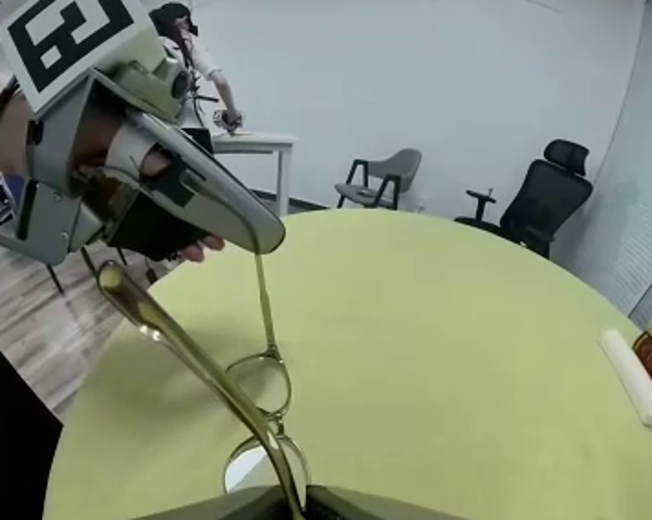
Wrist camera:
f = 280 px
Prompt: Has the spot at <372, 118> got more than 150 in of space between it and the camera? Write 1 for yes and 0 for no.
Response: 0

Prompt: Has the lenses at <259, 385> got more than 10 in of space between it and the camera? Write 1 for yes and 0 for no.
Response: 0

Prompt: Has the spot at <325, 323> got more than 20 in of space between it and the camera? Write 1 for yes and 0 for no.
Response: 0

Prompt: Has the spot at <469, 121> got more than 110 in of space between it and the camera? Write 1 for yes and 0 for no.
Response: 0

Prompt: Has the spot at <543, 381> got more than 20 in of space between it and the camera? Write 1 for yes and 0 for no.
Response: 0

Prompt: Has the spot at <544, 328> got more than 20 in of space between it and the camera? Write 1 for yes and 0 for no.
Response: 0

